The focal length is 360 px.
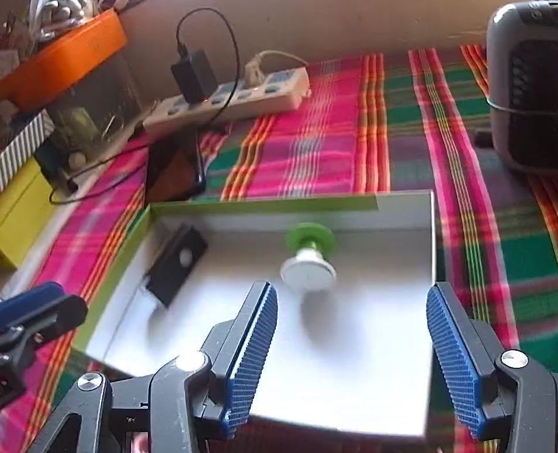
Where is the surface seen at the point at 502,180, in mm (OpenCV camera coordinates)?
(170, -34, 235)

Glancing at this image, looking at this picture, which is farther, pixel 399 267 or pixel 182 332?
pixel 182 332

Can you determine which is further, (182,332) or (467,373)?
(182,332)

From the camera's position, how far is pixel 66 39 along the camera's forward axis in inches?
16.94

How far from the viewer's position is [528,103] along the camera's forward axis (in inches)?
7.20

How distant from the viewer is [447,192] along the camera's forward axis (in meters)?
0.250

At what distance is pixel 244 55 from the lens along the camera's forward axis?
559 mm

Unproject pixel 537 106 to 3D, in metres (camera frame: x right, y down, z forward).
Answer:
(0.167, -0.078, 0.180)

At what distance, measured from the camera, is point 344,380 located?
186mm

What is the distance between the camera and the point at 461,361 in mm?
74

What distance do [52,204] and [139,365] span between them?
1.267ft

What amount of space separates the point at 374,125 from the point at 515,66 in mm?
177

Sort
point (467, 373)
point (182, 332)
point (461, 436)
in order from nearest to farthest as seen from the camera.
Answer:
point (467, 373)
point (461, 436)
point (182, 332)

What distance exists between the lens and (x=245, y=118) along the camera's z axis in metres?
0.447

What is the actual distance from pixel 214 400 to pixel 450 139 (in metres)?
0.297

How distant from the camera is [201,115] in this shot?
1.533ft

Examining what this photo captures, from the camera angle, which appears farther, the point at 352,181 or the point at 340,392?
the point at 352,181

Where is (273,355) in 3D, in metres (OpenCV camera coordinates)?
(-0.006, 0.080, 0.214)

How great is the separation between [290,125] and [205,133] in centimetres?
13.1

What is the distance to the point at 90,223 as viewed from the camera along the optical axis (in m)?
0.412

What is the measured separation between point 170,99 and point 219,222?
0.349m

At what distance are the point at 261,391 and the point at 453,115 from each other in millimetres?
303

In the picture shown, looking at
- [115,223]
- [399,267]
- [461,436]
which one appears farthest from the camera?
[115,223]
